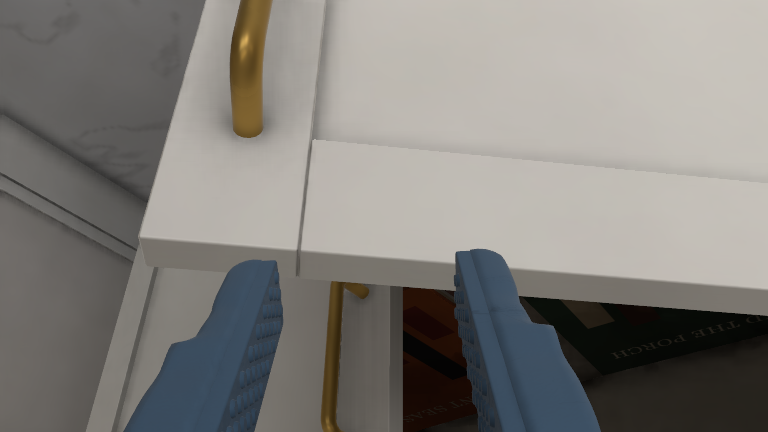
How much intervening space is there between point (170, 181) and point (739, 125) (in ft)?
0.832

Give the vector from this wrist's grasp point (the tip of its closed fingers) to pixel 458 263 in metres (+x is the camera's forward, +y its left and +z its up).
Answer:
(-0.010, -0.020, 0.006)

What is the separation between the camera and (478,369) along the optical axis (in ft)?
0.417

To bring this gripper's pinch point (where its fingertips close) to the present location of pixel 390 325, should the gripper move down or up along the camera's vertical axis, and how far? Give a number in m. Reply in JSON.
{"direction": "down", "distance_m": 0.075}

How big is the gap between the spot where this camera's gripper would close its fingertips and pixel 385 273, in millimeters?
89

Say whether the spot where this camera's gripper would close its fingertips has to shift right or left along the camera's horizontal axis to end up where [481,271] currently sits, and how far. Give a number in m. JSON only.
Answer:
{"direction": "right", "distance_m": 0.025}

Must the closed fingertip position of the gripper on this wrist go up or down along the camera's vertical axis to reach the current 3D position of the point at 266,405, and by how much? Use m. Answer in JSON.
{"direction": "down", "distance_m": 0.158}

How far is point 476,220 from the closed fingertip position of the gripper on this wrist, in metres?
0.105

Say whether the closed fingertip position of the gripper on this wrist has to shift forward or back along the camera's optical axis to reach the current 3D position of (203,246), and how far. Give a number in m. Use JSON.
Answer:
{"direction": "forward", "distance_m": 0.078}

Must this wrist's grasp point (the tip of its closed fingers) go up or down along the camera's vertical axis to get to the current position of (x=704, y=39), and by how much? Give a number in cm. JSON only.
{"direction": "up", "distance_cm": 10.8}

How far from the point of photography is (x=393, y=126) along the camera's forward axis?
29.9 cm

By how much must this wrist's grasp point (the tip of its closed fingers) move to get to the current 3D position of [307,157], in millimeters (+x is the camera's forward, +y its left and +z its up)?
(107, 26, 39)

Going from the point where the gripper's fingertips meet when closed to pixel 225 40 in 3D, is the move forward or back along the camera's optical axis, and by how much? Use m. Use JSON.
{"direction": "forward", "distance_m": 0.142}

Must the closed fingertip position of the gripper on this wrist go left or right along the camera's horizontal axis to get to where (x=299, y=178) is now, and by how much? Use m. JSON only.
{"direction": "left", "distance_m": 0.028}

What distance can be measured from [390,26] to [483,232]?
13.0 cm

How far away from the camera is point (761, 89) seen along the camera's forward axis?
0.346m

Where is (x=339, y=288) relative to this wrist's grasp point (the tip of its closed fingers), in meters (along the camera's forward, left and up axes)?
(0.433, 0.034, -0.045)

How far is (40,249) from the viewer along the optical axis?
3.943ft

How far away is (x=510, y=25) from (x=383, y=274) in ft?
0.538

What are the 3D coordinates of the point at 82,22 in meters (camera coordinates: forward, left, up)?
(1.075, 0.458, 0.294)
